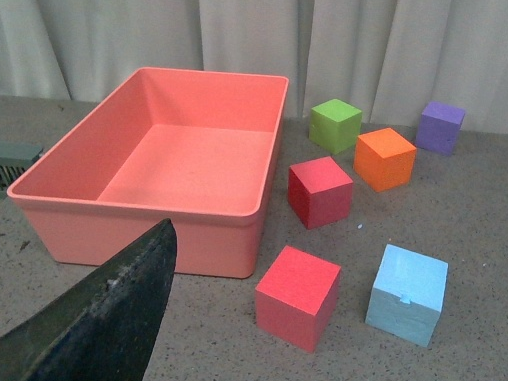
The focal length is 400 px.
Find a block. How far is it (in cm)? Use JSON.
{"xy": [296, 293], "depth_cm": 34.6}
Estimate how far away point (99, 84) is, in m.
0.749
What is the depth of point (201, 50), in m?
0.717
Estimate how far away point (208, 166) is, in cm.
59.6
